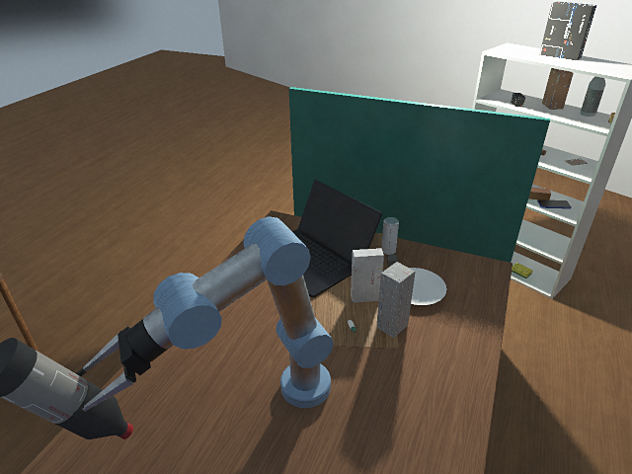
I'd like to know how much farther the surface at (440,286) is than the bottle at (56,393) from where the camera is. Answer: 0.72 meters farther.
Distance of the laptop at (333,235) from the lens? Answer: Approximately 1.73 meters.
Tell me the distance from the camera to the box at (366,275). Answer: 1.46 meters, roughly.
